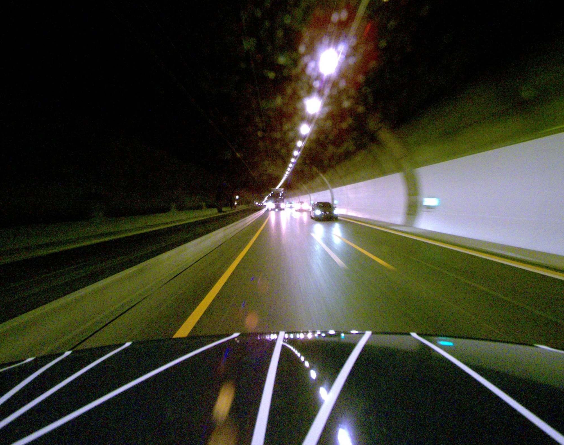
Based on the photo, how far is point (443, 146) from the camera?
9.85 m

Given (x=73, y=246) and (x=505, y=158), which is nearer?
(x=505, y=158)

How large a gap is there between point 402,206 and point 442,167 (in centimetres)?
454

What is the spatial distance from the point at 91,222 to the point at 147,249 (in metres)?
5.79

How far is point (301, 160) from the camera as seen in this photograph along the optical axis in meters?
33.8

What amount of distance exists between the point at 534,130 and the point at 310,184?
40.5 m

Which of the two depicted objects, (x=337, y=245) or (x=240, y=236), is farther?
(x=240, y=236)

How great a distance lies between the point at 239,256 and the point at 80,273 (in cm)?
408

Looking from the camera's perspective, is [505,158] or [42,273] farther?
[505,158]

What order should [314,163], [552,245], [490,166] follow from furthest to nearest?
[314,163] → [490,166] → [552,245]

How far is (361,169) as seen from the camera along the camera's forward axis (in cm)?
1955

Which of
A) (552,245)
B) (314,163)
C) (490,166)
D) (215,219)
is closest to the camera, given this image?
(552,245)

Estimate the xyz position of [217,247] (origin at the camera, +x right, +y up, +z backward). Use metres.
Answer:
(-2.19, -0.81, -8.84)

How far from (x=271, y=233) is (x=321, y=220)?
8388 mm

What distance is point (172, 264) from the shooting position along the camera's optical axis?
5.47 m

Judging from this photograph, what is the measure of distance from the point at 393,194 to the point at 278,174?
1832 inches

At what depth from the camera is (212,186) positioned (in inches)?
1371

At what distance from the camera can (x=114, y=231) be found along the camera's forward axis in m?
14.6

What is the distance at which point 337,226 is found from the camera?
53.7 ft

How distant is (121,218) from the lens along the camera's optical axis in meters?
15.6

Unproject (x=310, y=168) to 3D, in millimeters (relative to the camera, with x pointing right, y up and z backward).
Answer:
(4015, 7524, -34994)

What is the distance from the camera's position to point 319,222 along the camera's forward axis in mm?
18970

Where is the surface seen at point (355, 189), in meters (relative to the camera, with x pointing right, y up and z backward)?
(6.84, 3.11, -23.39)
